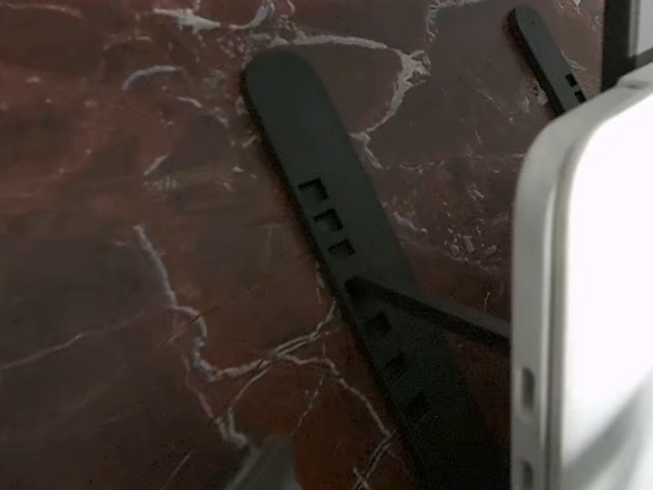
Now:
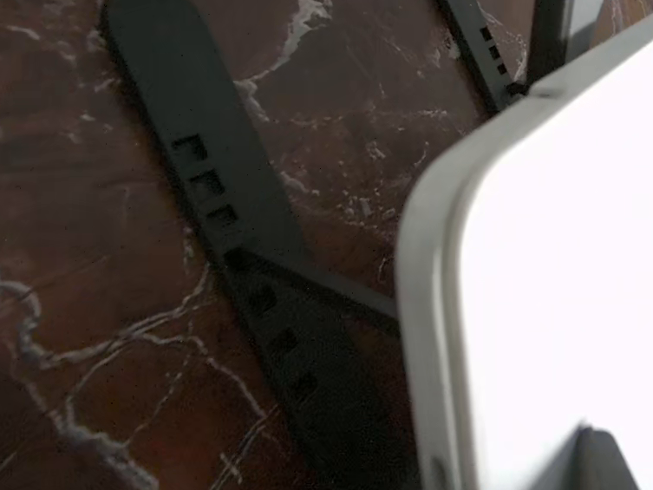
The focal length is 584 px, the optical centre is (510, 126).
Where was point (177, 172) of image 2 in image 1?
[304, 212]
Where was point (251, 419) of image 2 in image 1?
[378, 437]
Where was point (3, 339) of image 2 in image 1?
[180, 355]
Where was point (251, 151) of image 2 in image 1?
[368, 193]
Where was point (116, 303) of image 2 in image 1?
[264, 327]
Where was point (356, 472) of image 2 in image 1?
out of view
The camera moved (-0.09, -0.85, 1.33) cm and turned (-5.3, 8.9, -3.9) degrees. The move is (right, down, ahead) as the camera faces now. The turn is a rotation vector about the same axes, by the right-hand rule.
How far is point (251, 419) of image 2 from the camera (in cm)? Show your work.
In image 1: (378, 437)
Lens distortion: small, but non-square pixels can throw off triangulation
Estimated depth: about 16.6 cm
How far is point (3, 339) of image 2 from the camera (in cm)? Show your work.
In image 1: (180, 355)
Lens distortion: small, but non-square pixels can throw off triangulation
Estimated depth: about 12.8 cm
